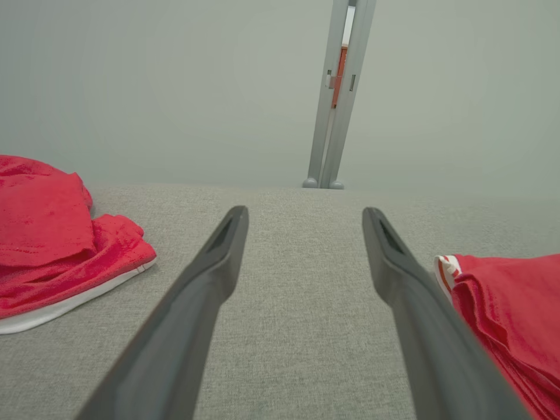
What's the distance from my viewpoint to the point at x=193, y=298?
roughly 7.2 centimetres
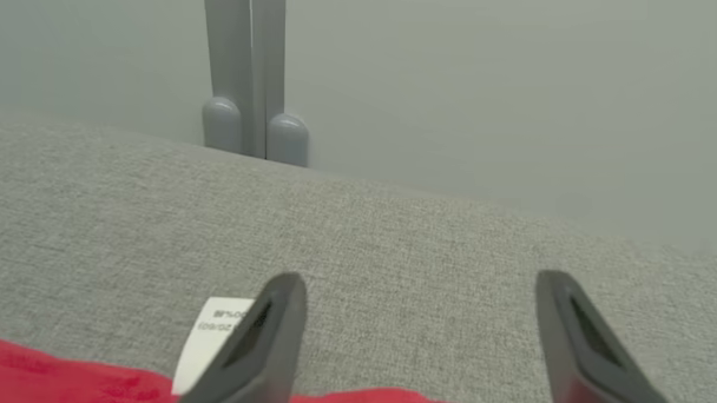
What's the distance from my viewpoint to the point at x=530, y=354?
roughly 19.1 centimetres
